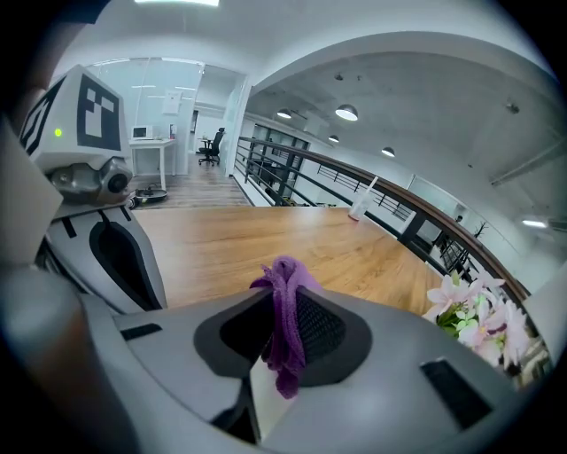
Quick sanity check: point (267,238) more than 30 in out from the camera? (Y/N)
N
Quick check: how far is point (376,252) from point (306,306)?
about 440 mm
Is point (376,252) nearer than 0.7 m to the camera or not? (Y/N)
Y
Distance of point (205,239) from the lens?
about 257 mm
